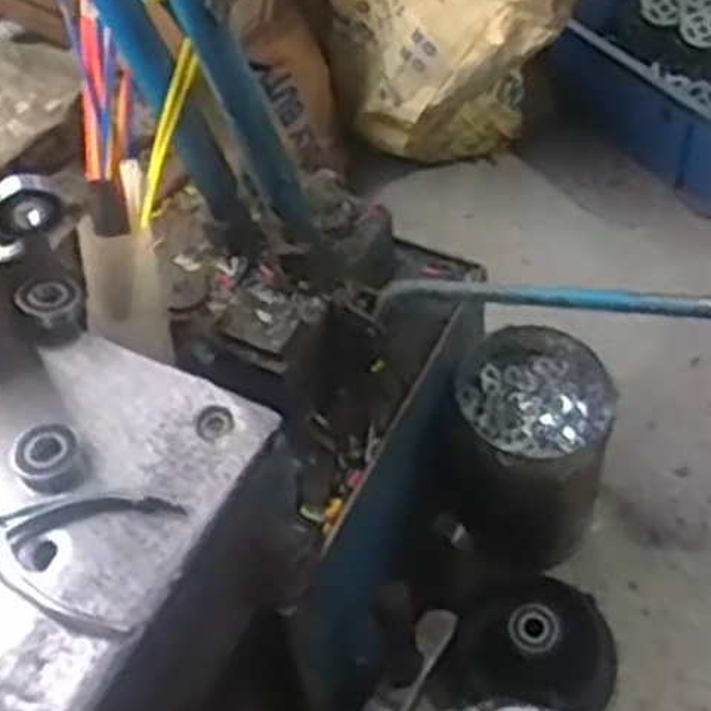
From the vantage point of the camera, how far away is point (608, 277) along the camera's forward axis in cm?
127.5

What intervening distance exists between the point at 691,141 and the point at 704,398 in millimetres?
309

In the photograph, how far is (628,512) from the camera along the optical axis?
1.096 m

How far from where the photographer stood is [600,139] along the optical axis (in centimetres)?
138.4

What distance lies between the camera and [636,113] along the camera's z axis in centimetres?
130.6

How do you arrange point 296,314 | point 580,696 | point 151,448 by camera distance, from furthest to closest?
1. point 580,696
2. point 296,314
3. point 151,448

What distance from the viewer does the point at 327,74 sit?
127.5 cm

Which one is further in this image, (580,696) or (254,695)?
(580,696)

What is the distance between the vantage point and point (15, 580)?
1.913 feet

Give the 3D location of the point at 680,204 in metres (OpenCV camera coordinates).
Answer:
(0.392, -0.180, 1.339)

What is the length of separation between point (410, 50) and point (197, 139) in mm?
494

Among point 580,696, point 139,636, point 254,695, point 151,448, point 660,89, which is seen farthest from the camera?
point 660,89

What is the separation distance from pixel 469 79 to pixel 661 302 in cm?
63.4

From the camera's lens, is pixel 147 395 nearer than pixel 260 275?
Yes

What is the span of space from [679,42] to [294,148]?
0.482 m

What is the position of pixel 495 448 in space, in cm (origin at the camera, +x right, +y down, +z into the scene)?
(10.9, 7.1, 89.2)

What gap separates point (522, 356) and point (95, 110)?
417 millimetres

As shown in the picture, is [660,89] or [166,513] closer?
[166,513]

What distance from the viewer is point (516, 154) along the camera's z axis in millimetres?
1414

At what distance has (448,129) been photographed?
134.0cm

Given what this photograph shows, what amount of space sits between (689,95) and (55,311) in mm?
856

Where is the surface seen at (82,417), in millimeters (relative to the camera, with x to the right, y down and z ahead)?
(-146, 32, 645)

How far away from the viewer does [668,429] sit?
113.8 cm
